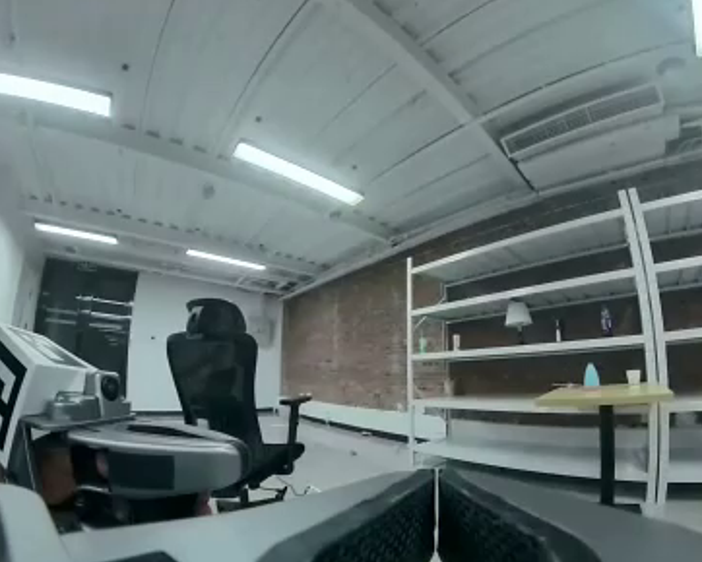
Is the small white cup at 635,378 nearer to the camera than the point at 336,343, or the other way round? The small white cup at 635,378
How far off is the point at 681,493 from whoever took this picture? 71.2 centimetres
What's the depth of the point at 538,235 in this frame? 181.8 centimetres
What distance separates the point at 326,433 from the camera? 395.4 centimetres
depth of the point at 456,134 220.4 centimetres
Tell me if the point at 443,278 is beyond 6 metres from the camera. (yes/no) No
